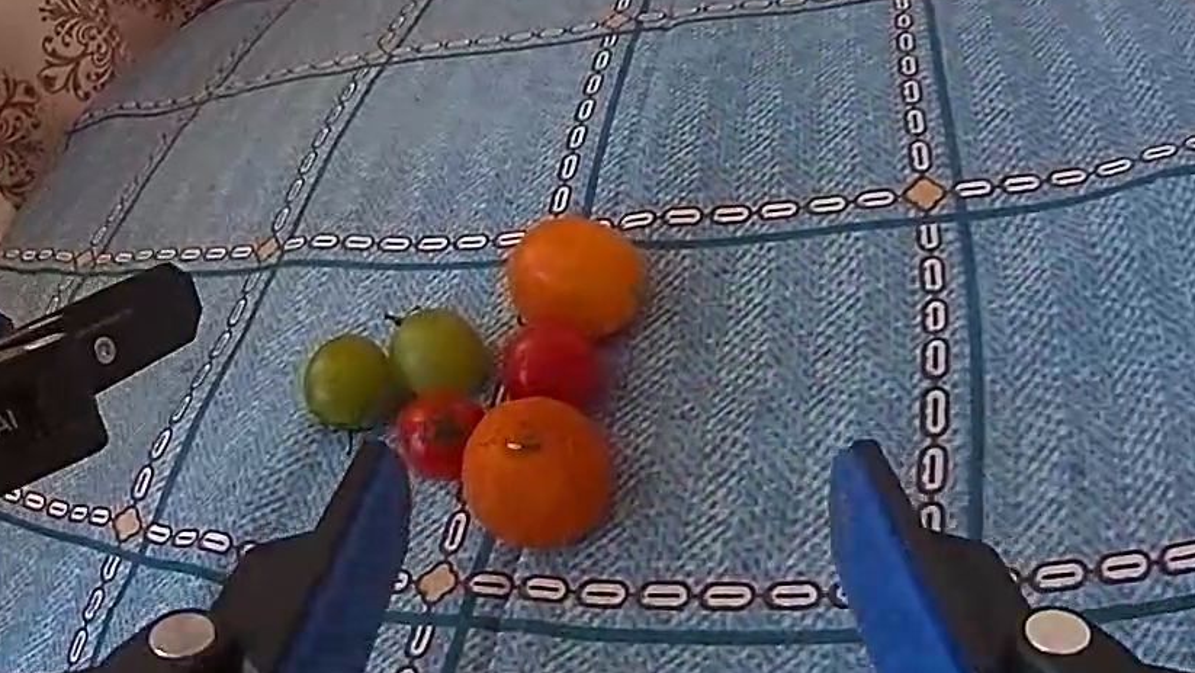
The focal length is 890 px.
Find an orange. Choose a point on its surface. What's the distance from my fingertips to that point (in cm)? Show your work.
Where the fingertips would meet: at (619, 482), depth ≈ 12.9 cm
Orange: at (536, 467), depth ≈ 21.1 cm
Ahead = object depth - fingertip depth = 21.1 - 12.9 = 8.2 cm
Right of the fingertips ≈ -1.9 cm
Down from the fingertips ≈ 1.9 cm
Straight-line distance = sqrt(ahead^2 + right^2 + down^2) = sqrt(8.2^2 + (-1.9)^2 + 1.9^2) = 8.6 cm
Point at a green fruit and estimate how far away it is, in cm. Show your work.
Location: (350, 388)
Opposite edges: (315, 350), (383, 419)
Size in the image = sqrt((383 - 315)^2 + (419 - 350)^2) = 97 px
Real size ≈ 3.0 cm
Depth = focal length * real size / size in the image = 890 * 3.0 / 97 = 27.5 cm
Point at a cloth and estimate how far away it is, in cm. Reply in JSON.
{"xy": [1157, 185], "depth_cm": 23.4}
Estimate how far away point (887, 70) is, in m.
0.314
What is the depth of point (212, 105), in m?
0.457
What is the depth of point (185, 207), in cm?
39.4
